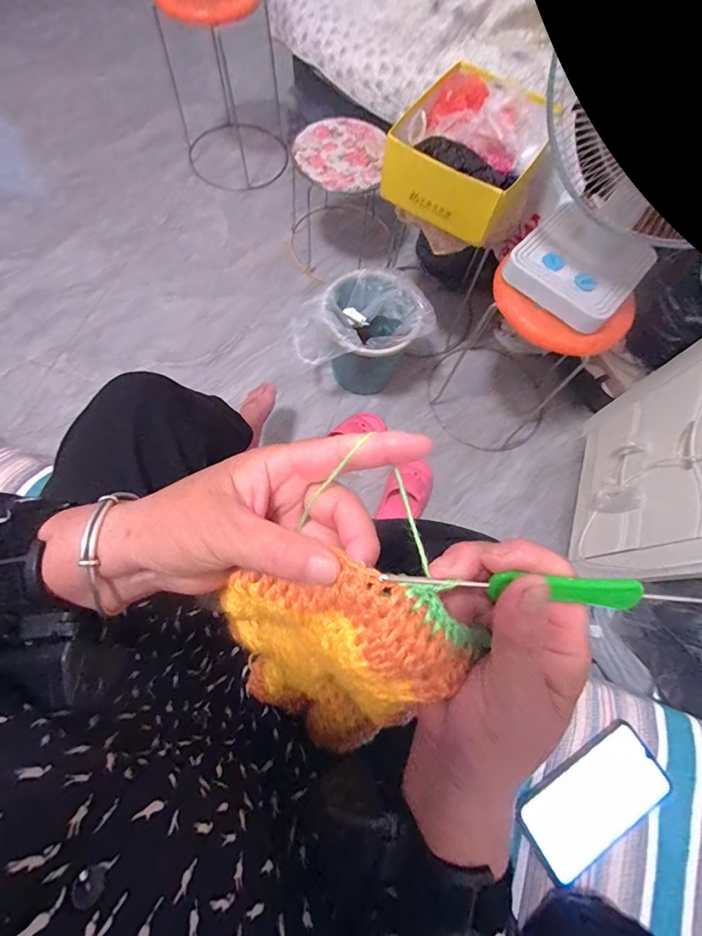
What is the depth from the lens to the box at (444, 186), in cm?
85.7
